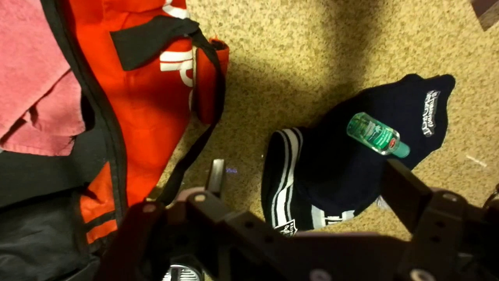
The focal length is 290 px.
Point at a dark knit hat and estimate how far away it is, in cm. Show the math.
Position in the image: (343, 164)
Endpoints: (261, 200), (447, 111)
Size in pixels = √((447 - 261)² + (200 - 111)²) = 206 px
Physical size ≈ 32.7 cm
Distance = focal length · physical size / size in pixels = 290 · 32.7 / 206 = 46.0 cm
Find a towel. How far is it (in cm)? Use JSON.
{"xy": [34, 78], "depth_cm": 27.8}
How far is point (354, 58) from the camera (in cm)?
40.4
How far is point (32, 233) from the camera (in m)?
0.338
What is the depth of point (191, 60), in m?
0.339
